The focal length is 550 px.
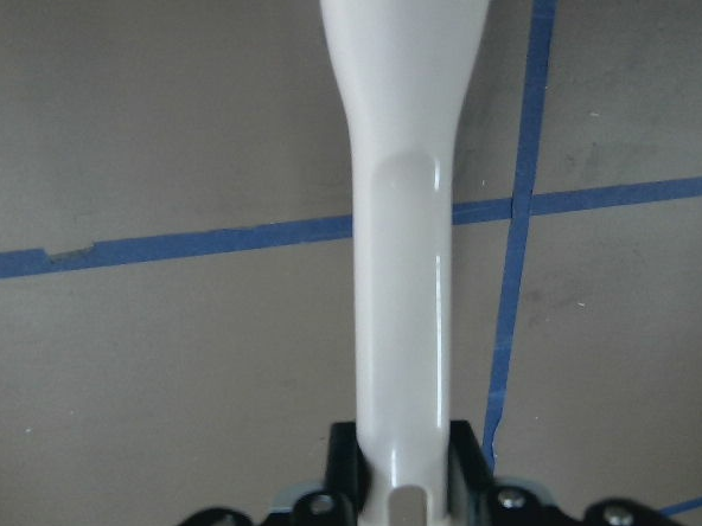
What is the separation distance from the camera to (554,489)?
1.099 ft

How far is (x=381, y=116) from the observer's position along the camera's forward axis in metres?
0.121

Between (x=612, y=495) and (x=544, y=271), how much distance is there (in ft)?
0.624

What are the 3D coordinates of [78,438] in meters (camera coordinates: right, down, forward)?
(-0.115, 0.075, 0.234)

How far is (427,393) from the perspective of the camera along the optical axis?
0.131m

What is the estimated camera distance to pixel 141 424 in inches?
9.42

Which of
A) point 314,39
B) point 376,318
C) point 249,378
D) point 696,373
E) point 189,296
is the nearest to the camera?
point 376,318

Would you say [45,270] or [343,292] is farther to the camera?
[343,292]

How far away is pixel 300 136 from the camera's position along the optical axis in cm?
20.4

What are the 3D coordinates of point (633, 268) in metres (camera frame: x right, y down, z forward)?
(0.142, 0.003, 0.275)

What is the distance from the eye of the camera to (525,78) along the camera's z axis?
218 millimetres

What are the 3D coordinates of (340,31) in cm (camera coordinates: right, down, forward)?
(-0.2, -5.1, 12.0)

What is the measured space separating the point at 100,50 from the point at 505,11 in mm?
143

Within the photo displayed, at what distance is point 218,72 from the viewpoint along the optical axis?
18.8 cm

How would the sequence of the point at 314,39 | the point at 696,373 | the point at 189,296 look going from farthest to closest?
the point at 696,373, the point at 189,296, the point at 314,39

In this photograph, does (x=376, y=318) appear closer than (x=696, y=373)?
Yes

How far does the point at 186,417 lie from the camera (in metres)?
0.244

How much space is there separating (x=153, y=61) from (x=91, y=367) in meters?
0.123

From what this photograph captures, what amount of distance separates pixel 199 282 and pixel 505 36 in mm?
152

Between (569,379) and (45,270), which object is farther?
(569,379)

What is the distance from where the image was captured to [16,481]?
0.771ft

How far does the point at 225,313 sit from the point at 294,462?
92mm

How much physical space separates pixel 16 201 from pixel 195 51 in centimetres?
8.0
